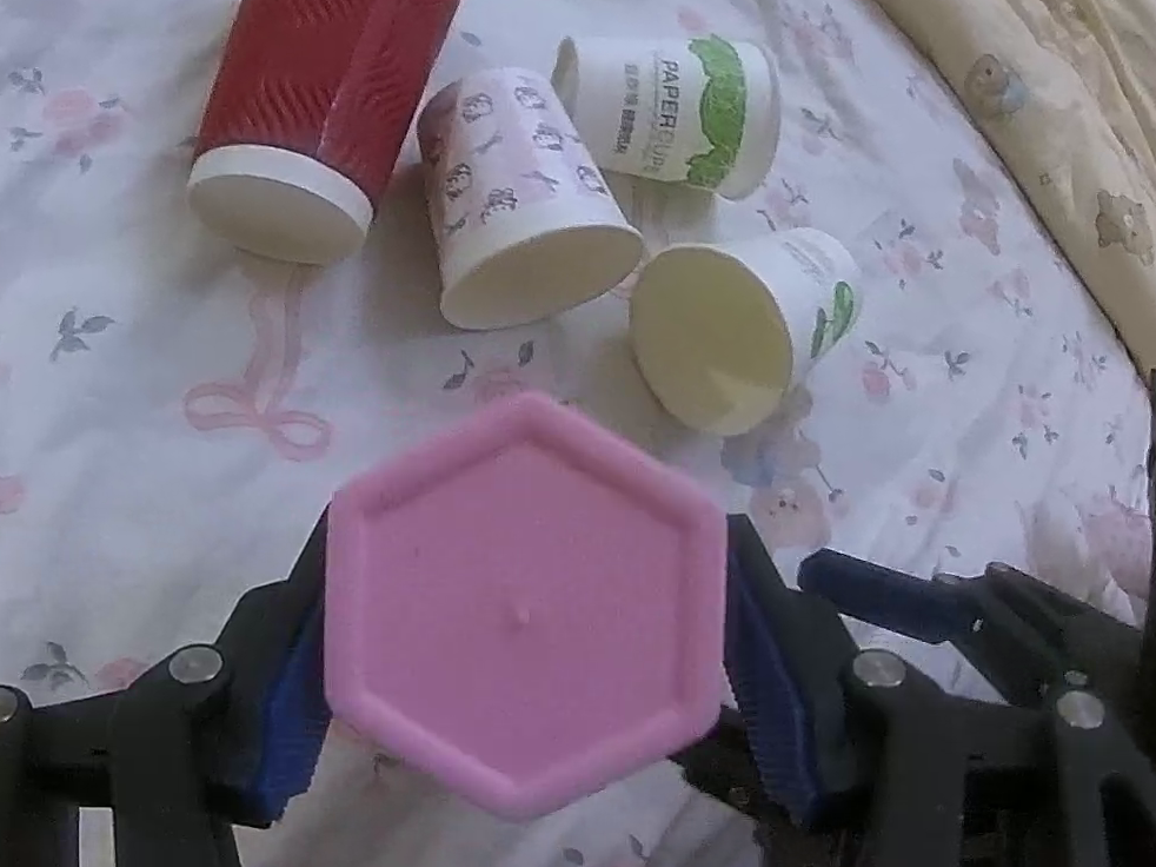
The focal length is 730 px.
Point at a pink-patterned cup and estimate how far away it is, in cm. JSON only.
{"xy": [520, 199], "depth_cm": 21.1}
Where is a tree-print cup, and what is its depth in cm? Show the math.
Pixel: (737, 330)
Edges: (735, 239), (758, 426)
Size in pixels = √((758 − 735)² + (426 − 239)²) = 188 px
Actual size ≈ 6.5 cm
Depth = focal length × actual size / size in pixels = 730 × 6.5 / 188 = 25.2 cm
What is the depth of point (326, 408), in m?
0.226
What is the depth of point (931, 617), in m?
0.178
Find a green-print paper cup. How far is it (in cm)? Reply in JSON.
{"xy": [678, 117], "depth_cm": 26.6}
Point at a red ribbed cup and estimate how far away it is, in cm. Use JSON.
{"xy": [330, 47], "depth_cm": 19.8}
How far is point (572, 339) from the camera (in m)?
0.275
